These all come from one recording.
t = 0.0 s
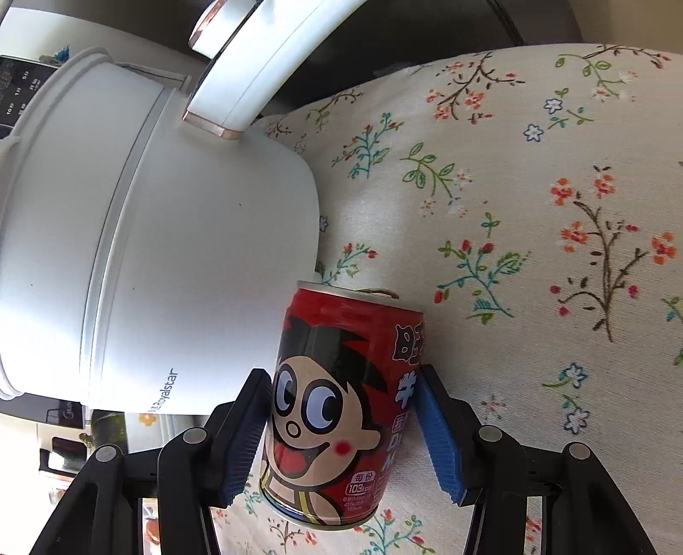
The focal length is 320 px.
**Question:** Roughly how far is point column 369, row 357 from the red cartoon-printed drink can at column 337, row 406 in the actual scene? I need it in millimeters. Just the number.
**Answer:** 15

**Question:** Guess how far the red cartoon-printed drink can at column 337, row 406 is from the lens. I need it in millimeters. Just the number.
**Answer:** 76

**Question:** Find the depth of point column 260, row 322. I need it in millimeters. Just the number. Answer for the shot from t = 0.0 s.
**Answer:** 151

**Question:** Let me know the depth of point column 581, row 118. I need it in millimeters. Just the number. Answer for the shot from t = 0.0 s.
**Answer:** 88

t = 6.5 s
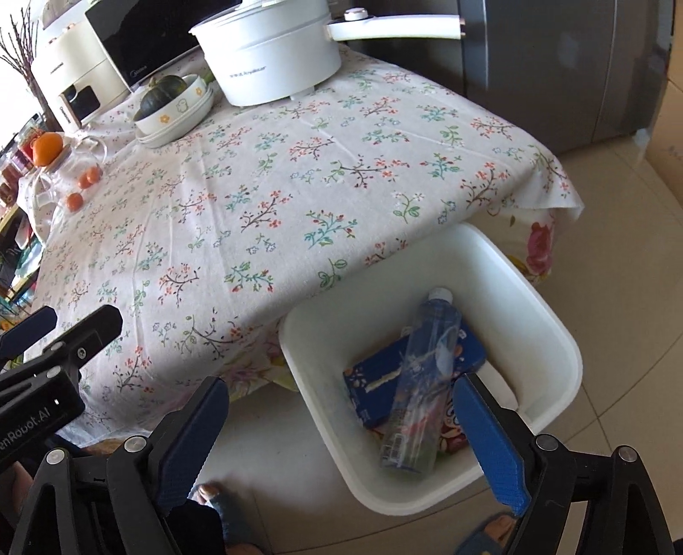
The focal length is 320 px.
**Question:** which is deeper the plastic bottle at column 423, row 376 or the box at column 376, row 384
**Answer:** box

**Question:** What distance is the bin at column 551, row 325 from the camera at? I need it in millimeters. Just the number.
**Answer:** 234

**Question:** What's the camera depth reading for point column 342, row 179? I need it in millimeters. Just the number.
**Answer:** 304

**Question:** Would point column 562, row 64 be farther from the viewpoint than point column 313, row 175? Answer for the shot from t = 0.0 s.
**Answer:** No

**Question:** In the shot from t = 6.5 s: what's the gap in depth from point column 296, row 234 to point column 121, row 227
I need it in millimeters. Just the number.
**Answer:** 104

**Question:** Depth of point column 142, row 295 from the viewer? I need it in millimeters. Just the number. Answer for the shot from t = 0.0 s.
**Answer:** 110

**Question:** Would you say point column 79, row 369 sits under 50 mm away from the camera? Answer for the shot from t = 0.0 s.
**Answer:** No

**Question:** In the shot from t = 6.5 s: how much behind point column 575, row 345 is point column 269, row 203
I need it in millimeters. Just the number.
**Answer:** 96

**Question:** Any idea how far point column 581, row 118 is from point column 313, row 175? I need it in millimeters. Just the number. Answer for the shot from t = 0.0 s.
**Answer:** 171

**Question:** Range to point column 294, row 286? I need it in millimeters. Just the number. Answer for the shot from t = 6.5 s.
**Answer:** 252

